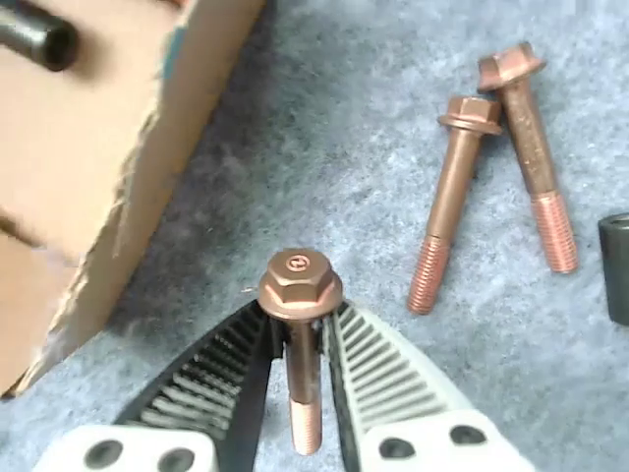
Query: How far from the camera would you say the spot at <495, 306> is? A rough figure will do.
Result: about 6 inches
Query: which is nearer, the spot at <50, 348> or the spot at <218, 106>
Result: the spot at <50, 348>
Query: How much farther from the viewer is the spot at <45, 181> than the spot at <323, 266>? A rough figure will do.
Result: about 2 inches
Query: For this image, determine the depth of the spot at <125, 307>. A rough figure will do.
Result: about 7 inches
